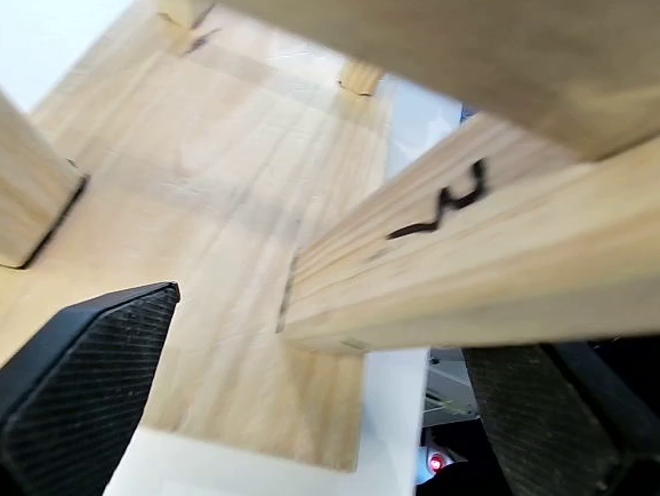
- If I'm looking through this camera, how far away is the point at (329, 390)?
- Around 13.9 centimetres.
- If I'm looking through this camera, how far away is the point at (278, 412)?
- Around 13.3 centimetres.
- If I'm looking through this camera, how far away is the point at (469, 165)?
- Around 6.9 centimetres.
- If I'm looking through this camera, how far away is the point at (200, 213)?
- Around 16.9 centimetres.
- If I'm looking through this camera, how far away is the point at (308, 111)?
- Around 22.9 centimetres.
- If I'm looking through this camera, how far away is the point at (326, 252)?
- Around 13.6 centimetres.
